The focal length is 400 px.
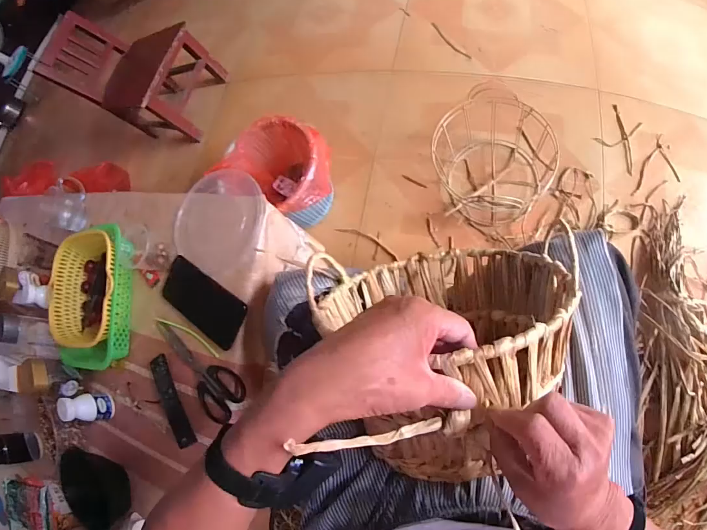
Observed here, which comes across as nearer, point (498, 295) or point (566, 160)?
point (498, 295)

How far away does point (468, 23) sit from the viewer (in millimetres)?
1019

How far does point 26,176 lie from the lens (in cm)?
144.7

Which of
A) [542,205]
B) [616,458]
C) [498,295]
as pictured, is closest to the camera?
[616,458]

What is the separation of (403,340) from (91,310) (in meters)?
0.622

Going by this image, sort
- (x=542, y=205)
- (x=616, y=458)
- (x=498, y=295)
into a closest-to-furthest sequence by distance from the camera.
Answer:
(x=616, y=458) < (x=498, y=295) < (x=542, y=205)

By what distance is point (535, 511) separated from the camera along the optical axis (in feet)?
0.775

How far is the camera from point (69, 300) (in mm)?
611

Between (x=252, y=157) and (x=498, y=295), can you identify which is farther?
(x=252, y=157)

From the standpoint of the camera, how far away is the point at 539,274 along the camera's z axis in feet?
1.404

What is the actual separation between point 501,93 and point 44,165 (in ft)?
6.474

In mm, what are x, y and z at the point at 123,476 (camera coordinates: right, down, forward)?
(-423, 379, 555)

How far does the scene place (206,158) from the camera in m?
1.164

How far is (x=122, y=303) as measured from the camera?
578 mm

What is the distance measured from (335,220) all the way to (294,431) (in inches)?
31.42

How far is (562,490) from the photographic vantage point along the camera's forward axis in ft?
0.677

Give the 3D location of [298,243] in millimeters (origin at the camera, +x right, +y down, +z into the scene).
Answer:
(-87, -35, 632)

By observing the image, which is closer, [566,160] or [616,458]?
[616,458]

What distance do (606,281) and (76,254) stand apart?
849 millimetres

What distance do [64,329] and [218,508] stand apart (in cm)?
55.7

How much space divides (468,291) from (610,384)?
22.6 cm

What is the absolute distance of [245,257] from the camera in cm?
55.8

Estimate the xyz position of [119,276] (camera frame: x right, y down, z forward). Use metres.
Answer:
(-0.380, 0.016, 0.563)
